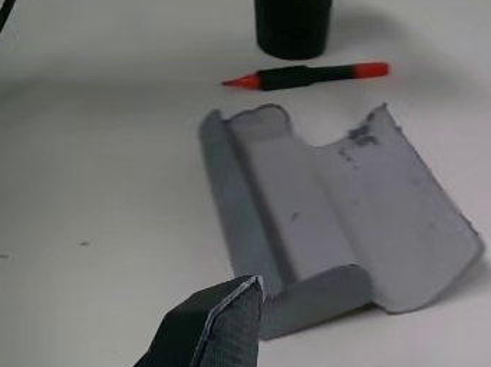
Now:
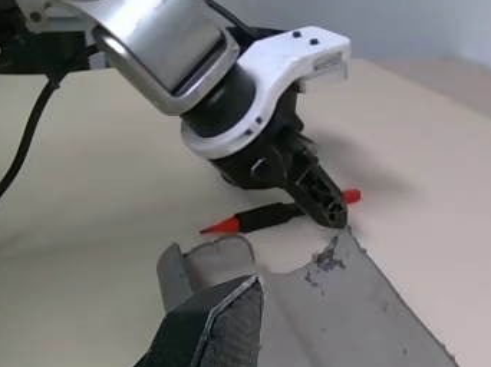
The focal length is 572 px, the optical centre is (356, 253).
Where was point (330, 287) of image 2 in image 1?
[364, 162]
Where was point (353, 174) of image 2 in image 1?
[390, 50]
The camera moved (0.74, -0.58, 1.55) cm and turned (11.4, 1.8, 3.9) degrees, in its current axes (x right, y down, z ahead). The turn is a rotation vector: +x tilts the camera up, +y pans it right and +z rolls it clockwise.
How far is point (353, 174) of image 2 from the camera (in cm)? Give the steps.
In image 1: (390, 50)
Lens distortion: small
With the camera's turn undone = (390, 50) rotated by (-11.4, -1.8, -3.9) degrees = (361, 170)
Shift in x = 361 − 353 = 8 px, too small to triangulate
Depth ≈ 51.6 cm
